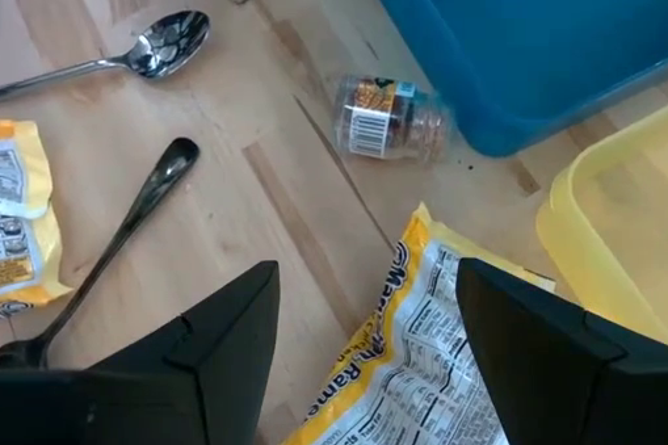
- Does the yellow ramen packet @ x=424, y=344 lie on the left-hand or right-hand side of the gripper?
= right
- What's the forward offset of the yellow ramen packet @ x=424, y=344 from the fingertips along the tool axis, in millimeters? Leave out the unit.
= 48
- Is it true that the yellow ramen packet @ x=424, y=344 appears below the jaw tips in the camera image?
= yes
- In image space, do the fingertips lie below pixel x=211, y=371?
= no
